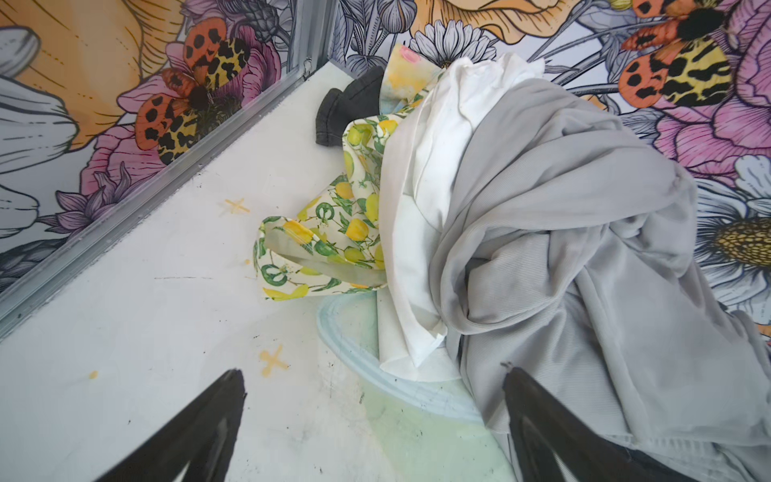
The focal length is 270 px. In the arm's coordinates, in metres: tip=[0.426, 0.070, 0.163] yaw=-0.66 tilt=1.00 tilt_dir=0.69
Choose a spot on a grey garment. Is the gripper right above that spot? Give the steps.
Grey garment: pixel (657, 340)
Where the gripper would land: (313, 391)
Error right in the picture ≈ 0.252 m
Error up in the picture ≈ 0.031 m
Picture right, in the arm's axes = (cos(yaw), sin(yaw)) = (cos(-0.66), sin(-0.66)) = (0.790, -0.613)
Picture up, in the arm's axes = (-sin(yaw), cos(yaw)) = (0.613, 0.790)
Move = error right × picture right + error up × picture up = 0.252 × (0.790, -0.613) + 0.031 × (0.613, 0.790) = (0.218, -0.130) m
Target = tip + move = (0.426, 0.070) + (0.218, -0.130) = (0.644, -0.060) m
Length of the move = √(0.218² + (-0.130)²) = 0.254 m
Lined up (within 0.02 m)? 0.254 ≥ 0.02, so no
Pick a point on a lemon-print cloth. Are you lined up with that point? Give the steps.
Lemon-print cloth: pixel (319, 252)
Where the gripper would land: (313, 391)
Error right in the picture ≈ -0.014 m (measured in the arm's xy plane; from this camera angle, the point appears right of the landing spot)
Error up in the picture ≈ 0.084 m
Picture right, in the arm's axes = (cos(yaw), sin(yaw)) = (cos(-0.66), sin(-0.66)) = (0.790, -0.613)
Picture up, in the arm's axes = (-sin(yaw), cos(yaw)) = (0.613, 0.790)
Move = error right × picture right + error up × picture up = -0.014 × (0.790, -0.613) + 0.084 × (0.613, 0.790) = (0.040, 0.075) m
Target = tip + move = (0.426, 0.070) + (0.040, 0.075) = (0.466, 0.145) m
Length of the move = √(0.040² + 0.075²) = 0.085 m
Lined up (within 0.02 m)? 0.085 ≥ 0.02, so no
